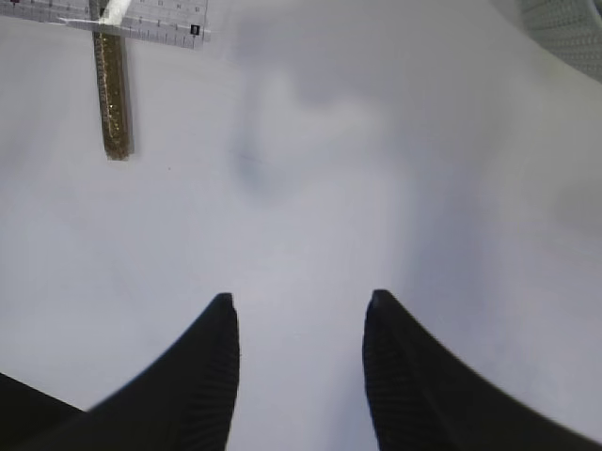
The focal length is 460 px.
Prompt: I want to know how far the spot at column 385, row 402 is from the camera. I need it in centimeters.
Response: 9.7

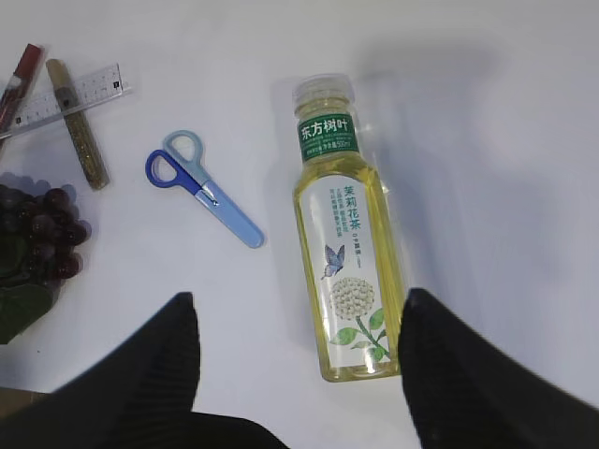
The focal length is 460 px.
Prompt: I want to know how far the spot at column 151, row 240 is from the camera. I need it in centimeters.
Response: 38.7

